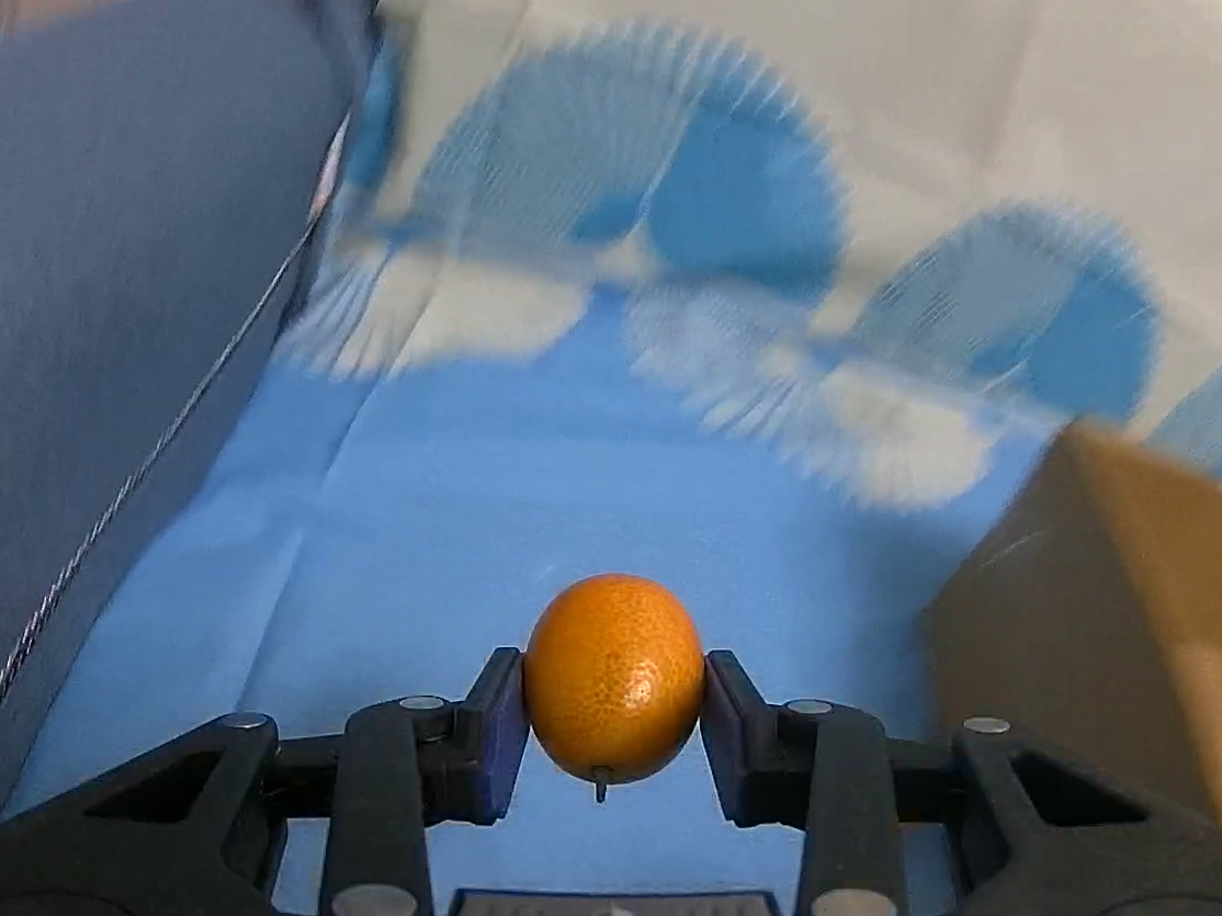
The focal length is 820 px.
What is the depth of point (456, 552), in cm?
34.5
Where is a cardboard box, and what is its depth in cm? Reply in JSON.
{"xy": [1204, 647], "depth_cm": 40.2}
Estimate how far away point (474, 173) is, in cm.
47.6
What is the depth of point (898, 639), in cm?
38.4
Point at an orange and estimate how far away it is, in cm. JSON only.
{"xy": [614, 657], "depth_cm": 13.3}
